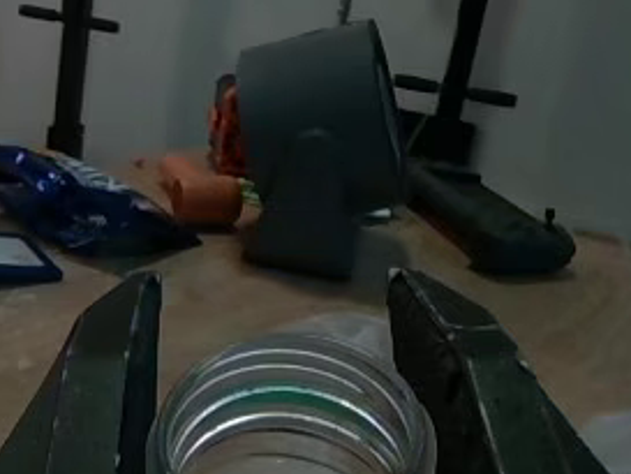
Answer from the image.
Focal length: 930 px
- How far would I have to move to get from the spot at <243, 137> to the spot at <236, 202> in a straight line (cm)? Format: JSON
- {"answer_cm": 7.9}
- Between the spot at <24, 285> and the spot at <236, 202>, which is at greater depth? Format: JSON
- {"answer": "spot at <236, 202>"}
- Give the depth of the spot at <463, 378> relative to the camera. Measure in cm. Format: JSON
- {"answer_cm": 8.8}
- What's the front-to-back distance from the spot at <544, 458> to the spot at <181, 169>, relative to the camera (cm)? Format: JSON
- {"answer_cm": 71.4}
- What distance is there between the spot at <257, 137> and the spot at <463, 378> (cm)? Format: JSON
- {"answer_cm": 59.7}
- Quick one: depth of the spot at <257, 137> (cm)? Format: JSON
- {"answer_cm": 67.7}
